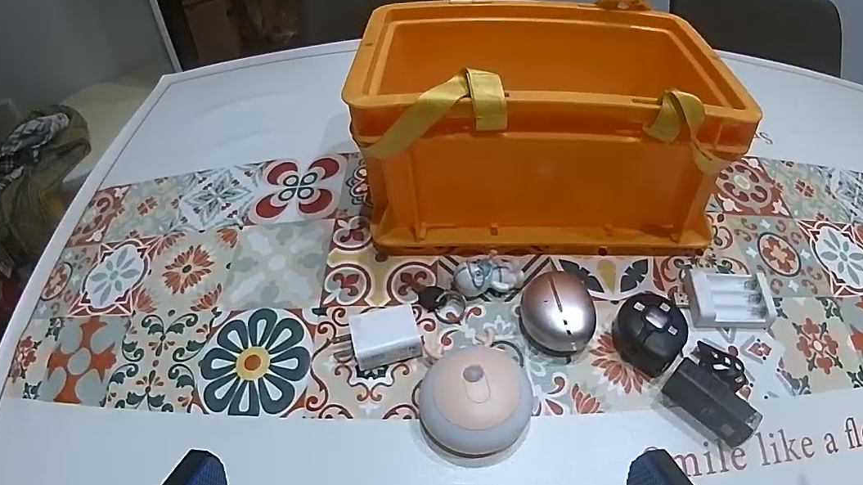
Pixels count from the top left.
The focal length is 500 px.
Query: Can I get the width of the round pink gadget at <474, 402> in inches?
Result: 2.8
Query: what is distance of the round pink gadget at <474, 402> to the camera
Answer in inches.
Result: 11.8
Query: Between the orange crate at <540, 168> and the round pink gadget at <474, 402>, how far is it in inches?
Result: 6.7
